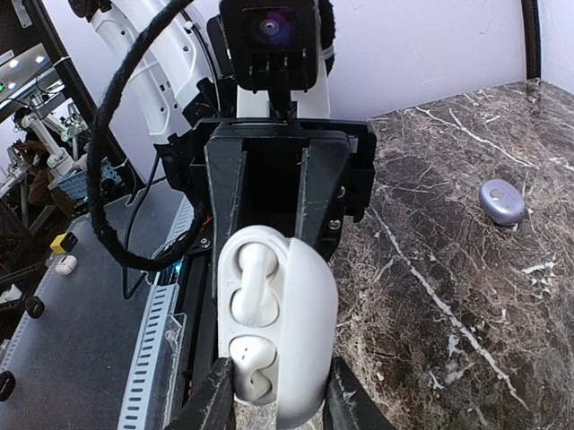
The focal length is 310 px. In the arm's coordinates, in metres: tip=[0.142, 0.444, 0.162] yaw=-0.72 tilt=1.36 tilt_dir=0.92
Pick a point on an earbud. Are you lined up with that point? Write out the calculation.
Earbud: at (254, 304)
Where the gripper would land if lowered vertically: (279, 371)
Offset right in the image ≈ -0.001 m
Offset up in the image ≈ 0.013 m
Image right, in the arm's axes = (cos(yaw), sin(yaw)) = (cos(-0.72), sin(-0.72)) = (0.752, -0.659)
Image up, in the arm's axes = (-sin(yaw), cos(yaw)) = (0.659, 0.752)
Move = offset right × image right + offset up × image up = -0.001 × (0.752, -0.659) + 0.013 × (0.659, 0.752) = (0.008, 0.010) m
New position = tip + move = (0.142, 0.444) + (0.008, 0.010) = (0.150, 0.454) m
Distance to move = √(0.008² + 0.010²) = 0.013 m
Lined up (within 0.02 m)? 0.013 < 0.02, so yes
